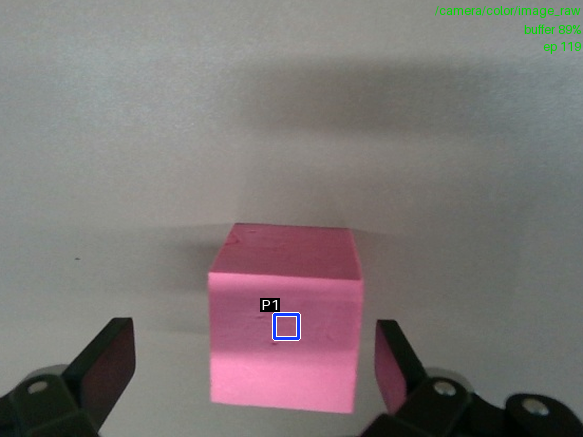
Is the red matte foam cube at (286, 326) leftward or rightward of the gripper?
Right.

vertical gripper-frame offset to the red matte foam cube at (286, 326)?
Up: 0.3 inches.

